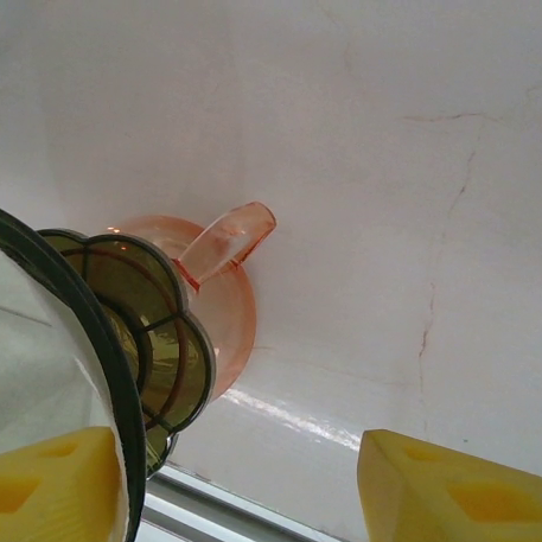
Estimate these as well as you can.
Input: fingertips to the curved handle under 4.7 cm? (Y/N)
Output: N
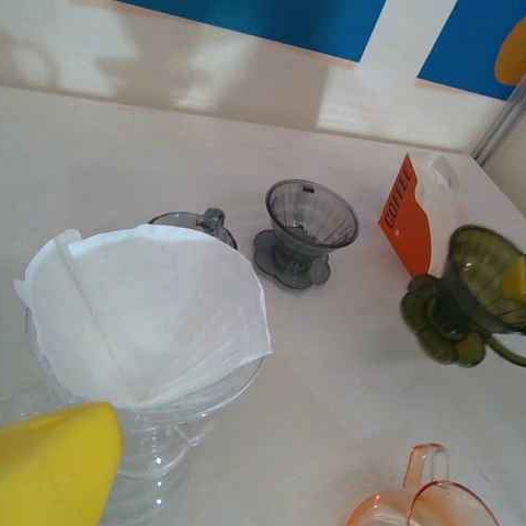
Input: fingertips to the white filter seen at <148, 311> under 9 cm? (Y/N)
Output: N
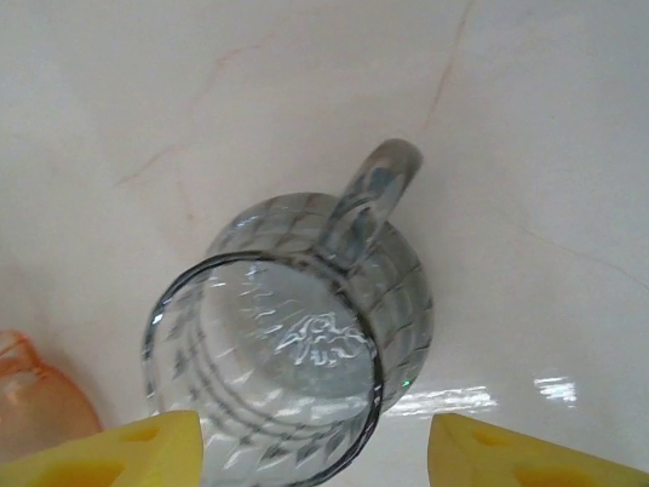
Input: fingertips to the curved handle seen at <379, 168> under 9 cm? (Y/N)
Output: N
